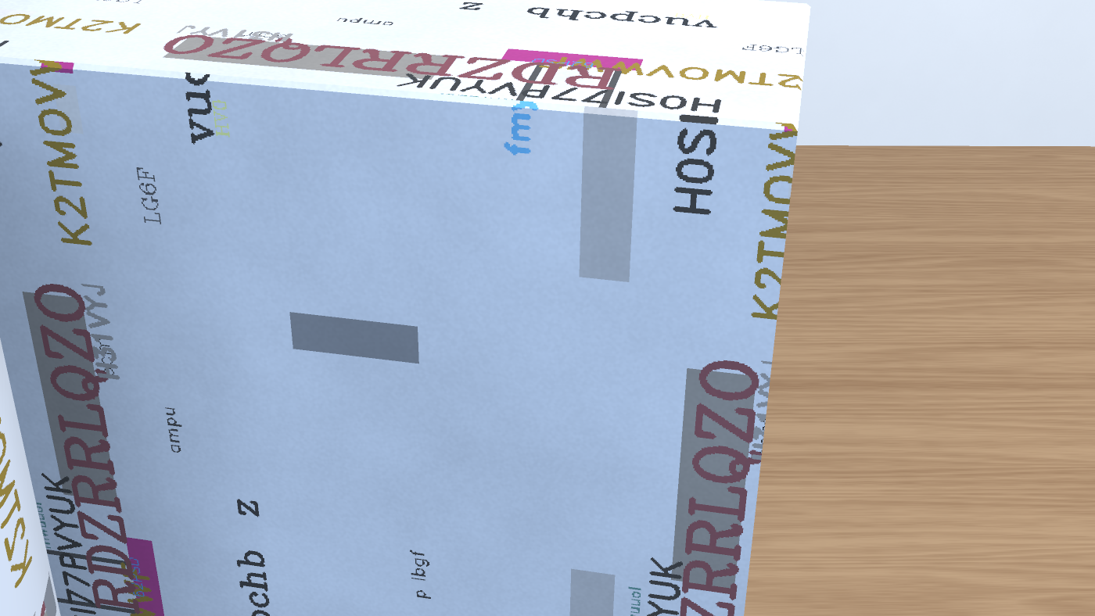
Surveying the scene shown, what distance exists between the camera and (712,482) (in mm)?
232

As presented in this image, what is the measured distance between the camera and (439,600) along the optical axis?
0.258 metres

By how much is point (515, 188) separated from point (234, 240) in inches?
1.96

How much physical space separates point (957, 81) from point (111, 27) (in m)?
0.576

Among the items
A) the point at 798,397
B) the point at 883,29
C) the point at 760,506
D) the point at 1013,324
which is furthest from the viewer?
the point at 883,29

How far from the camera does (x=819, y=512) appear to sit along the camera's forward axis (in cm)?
37.0

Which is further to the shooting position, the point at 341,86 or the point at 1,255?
the point at 1,255

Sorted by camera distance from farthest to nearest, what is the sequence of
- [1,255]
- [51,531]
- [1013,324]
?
[1013,324] → [51,531] → [1,255]

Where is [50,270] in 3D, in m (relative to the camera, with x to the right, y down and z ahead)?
(-0.086, -0.007, 0.238)

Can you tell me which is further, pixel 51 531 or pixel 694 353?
pixel 51 531

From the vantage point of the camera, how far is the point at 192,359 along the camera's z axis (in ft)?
0.791

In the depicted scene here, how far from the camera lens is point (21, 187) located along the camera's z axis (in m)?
0.230

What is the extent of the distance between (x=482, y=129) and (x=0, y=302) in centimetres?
9.8

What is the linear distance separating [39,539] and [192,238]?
55 millimetres

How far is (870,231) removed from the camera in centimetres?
51.8

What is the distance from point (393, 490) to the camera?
247 mm

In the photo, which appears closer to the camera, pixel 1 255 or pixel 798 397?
pixel 1 255

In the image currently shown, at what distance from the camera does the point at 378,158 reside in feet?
0.703

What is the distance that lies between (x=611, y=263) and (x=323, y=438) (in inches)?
2.57

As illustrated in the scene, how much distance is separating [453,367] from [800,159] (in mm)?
374

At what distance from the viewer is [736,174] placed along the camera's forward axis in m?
0.204

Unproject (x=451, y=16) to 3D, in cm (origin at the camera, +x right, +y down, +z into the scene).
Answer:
(-1.7, -5.1, 24.1)

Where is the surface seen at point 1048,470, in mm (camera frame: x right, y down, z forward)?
(142, 46, 387)
